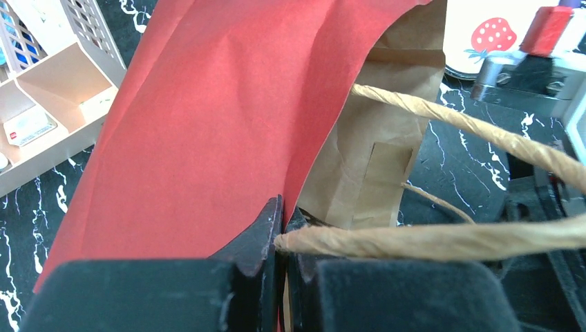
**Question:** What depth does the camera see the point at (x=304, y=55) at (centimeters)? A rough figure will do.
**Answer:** 17

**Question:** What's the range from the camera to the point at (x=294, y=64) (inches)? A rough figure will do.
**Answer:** 7

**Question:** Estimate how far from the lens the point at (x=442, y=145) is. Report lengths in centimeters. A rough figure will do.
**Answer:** 34

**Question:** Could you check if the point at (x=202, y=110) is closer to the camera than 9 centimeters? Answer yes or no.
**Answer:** no

